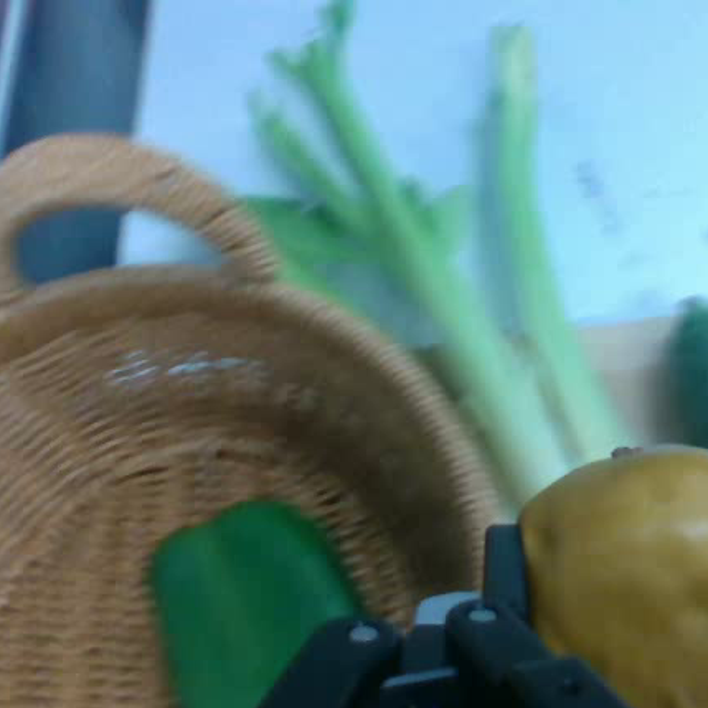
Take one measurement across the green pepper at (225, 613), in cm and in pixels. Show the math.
Actual size ≈ 6.0 cm
Endpoints: (170, 671), (315, 522)
Size in pixels = sqrt((315 - 170)^2 + (671 - 522)^2) = 208 px
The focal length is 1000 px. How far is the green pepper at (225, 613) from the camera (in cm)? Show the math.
Distance = focal length * actual size / size in pixels = 1000 * 6.0 / 208 = 28.8 cm
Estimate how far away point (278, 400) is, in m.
0.37
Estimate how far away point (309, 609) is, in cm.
29.1
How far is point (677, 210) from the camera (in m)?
0.42
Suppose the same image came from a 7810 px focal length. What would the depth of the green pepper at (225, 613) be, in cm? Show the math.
Distance = focal length * actual size / size in pixels = 7810 * 6.0 / 208 = 225.3 cm
